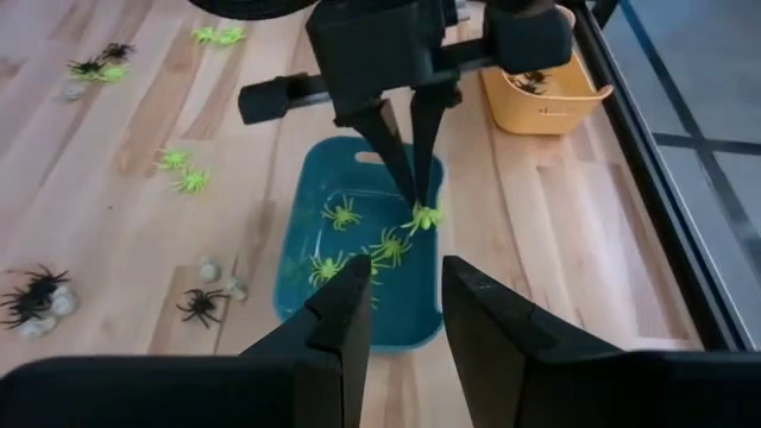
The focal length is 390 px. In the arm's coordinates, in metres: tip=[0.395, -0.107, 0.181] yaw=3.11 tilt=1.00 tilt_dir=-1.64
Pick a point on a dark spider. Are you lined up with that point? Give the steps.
Dark spider: at (202, 304)
Where the gripper would land, going straight down: (375, 403)
Error right in the picture ~ -0.125 m
Error up in the picture ~ 0.061 m
Picture right, in the arm's axes = (cos(yaw), sin(yaw)) = (cos(3.11), sin(3.11)) = (-1.000, 0.032)
Picture up, in the arm's axes = (-sin(yaw), cos(yaw)) = (-0.032, -1.000)
Move = error right * picture right + error up * picture up = -0.125 * (-1.000, 0.032) + 0.061 * (-0.032, -1.000) = (0.123, -0.065) m
New position = tip + move = (0.395, -0.107) + (0.123, -0.065) = (0.518, -0.172) m
Distance to move = sqrt(0.123**2 + (-0.065)**2) = 0.139 m
Lined up (within 0.02 m)? 0.139 >= 0.02, so no
